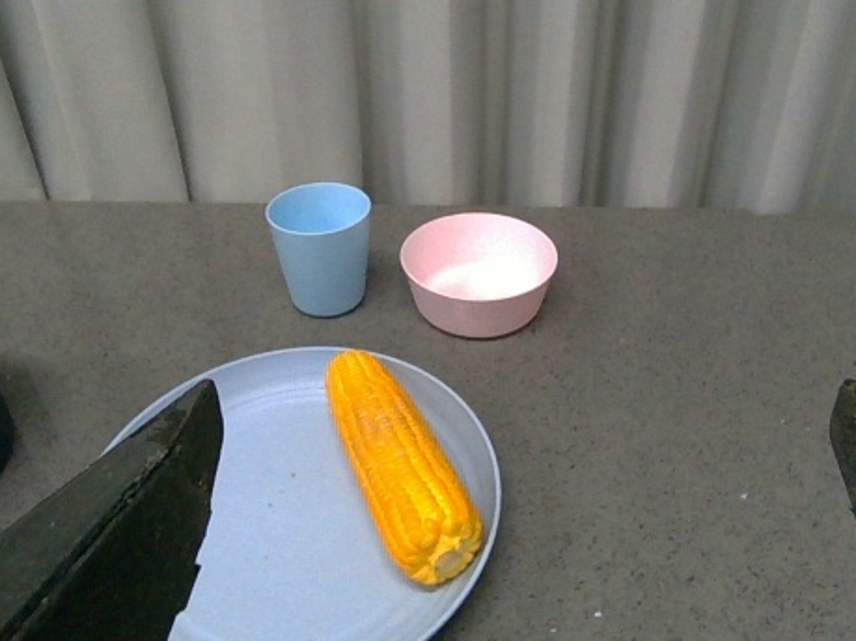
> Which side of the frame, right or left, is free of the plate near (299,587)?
right
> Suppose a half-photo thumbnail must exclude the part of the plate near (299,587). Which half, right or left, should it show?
right
